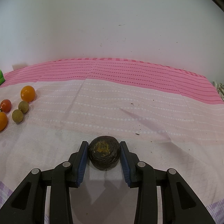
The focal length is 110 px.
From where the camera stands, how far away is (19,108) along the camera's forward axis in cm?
13.8

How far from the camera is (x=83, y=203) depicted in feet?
0.255

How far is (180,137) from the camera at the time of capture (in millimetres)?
141

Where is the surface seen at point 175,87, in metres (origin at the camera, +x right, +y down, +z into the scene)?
(0.167, -0.065, 0.237)

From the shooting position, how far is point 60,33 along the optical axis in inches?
9.99

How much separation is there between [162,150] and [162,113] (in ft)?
0.230

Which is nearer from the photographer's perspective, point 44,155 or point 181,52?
point 44,155

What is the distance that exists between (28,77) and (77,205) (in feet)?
1.210

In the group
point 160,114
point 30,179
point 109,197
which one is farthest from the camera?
point 160,114

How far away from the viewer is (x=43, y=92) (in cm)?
19.5

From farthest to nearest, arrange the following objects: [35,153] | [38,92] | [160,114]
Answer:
1. [38,92]
2. [160,114]
3. [35,153]

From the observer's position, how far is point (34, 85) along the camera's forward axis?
214 mm

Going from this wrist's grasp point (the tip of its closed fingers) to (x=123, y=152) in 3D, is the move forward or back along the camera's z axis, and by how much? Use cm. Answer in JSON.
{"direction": "back", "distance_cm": 3.2}

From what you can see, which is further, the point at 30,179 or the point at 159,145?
the point at 159,145

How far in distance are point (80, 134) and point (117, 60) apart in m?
0.263

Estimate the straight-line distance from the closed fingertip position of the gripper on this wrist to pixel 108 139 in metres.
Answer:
0.022

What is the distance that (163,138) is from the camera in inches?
5.47

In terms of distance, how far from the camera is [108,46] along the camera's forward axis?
296 mm

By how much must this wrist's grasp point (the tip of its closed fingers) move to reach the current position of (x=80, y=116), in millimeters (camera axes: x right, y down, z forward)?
(-39, -36, 29)

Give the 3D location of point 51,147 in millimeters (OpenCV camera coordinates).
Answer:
(-78, 47, 118)

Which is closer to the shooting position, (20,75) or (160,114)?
(160,114)

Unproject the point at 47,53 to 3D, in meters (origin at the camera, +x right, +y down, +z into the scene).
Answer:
(-0.239, -0.227, 0.304)

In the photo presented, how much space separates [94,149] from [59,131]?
0.218 feet

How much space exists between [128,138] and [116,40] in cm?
29.7

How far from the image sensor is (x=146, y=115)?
0.165m

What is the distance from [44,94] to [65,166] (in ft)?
0.593

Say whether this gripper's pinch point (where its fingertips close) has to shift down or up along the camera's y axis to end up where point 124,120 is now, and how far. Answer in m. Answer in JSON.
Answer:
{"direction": "up", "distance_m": 0.029}
